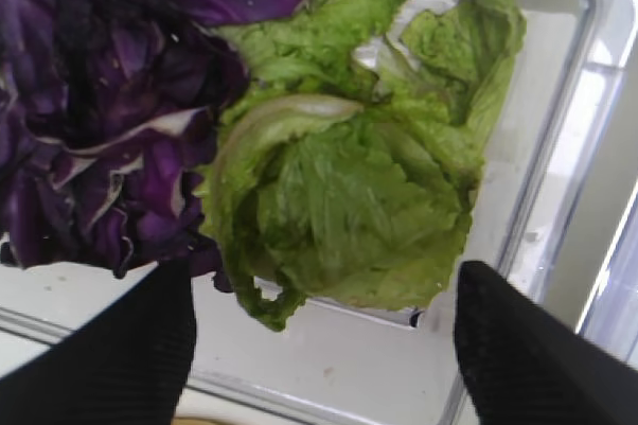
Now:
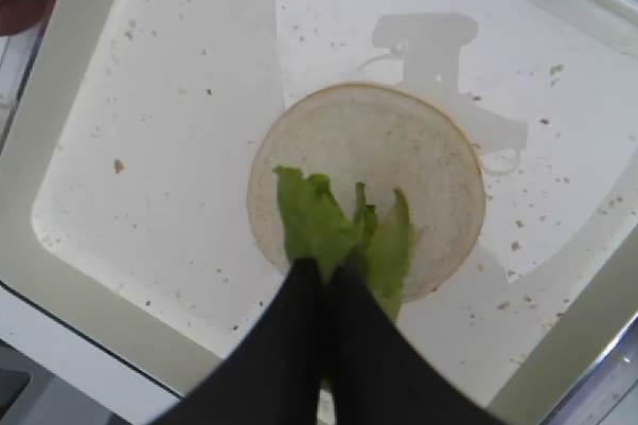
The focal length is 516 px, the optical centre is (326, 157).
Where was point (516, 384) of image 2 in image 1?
out of view
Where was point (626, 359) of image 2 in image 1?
out of view
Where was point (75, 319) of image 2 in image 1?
out of view
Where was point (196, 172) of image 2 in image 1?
out of view
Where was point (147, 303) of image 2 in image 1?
out of view
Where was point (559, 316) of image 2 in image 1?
out of view
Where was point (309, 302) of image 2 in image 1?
on the gripper
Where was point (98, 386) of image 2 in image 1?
out of view
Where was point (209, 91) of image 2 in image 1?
out of view
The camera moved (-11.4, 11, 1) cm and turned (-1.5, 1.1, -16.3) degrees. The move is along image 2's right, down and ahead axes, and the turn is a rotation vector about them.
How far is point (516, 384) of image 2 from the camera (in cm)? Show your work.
Same point in image 1: out of view, so can't triangulate
Depth: about 22.8 cm
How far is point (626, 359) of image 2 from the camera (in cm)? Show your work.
Same point in image 1: out of view, so can't triangulate
Depth: about 22.2 cm
